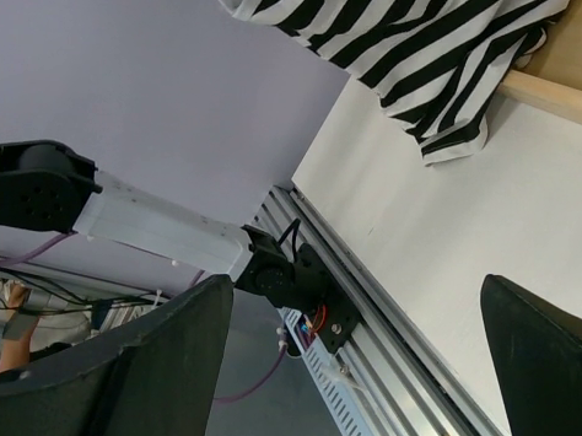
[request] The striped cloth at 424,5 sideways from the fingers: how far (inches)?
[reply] About 2.6 in to the right.
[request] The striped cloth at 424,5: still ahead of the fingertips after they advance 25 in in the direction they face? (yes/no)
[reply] No
